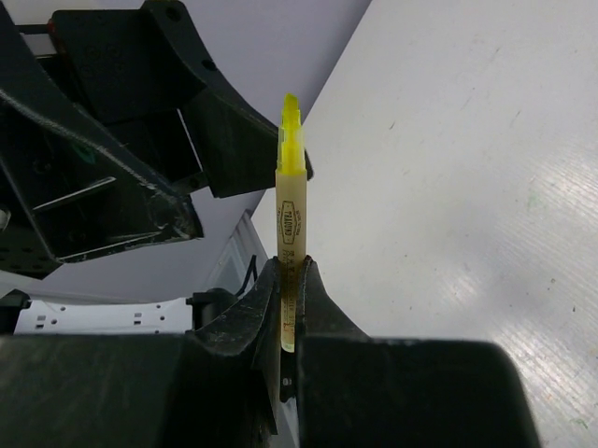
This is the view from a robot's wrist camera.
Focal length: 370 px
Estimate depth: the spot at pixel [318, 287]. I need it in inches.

4.4 in.

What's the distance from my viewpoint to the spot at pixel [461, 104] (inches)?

16.2 in.

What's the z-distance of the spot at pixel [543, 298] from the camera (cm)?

29.9 cm.

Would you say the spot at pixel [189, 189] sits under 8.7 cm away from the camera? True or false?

False.

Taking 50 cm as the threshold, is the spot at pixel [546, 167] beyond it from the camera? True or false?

False.

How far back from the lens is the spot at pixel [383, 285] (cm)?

43.9 cm.

